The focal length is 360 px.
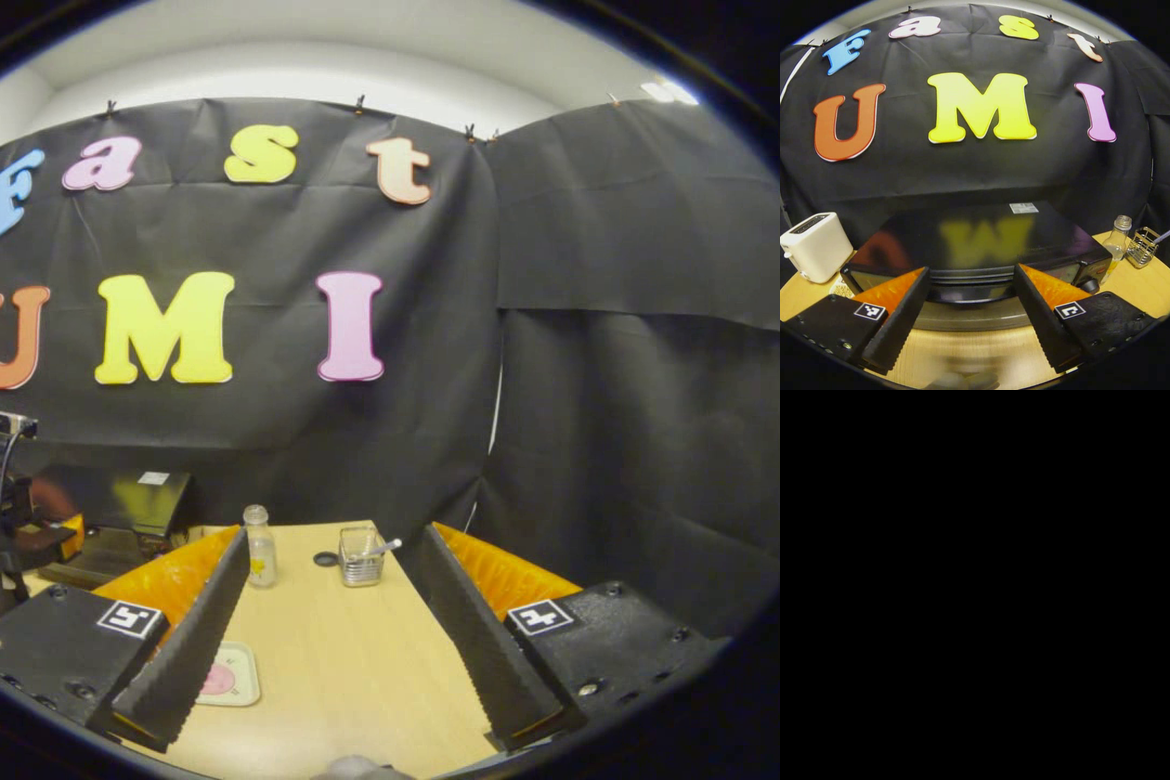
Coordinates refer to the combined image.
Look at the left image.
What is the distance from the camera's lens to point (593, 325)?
0.694m

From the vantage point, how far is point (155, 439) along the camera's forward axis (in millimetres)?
684

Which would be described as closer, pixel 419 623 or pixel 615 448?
pixel 419 623

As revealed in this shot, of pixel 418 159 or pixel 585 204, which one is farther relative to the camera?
pixel 418 159

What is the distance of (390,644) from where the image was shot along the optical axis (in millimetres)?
394

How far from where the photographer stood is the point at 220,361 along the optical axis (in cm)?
73.9

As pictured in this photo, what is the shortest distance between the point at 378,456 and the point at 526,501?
0.429 meters

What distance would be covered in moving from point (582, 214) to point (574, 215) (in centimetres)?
2.4

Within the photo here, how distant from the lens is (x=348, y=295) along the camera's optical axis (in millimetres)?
829

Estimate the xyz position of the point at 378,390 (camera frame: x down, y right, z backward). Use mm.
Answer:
(2, -28, -885)

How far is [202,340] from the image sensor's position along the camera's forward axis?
2.357 ft

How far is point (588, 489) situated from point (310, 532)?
647 millimetres

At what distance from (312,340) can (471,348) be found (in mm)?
434

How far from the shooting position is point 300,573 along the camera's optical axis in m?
0.554

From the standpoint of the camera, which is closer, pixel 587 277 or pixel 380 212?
pixel 587 277

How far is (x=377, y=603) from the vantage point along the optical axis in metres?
0.493

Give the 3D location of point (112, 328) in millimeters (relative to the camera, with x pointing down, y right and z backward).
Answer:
(-174, -642, -621)
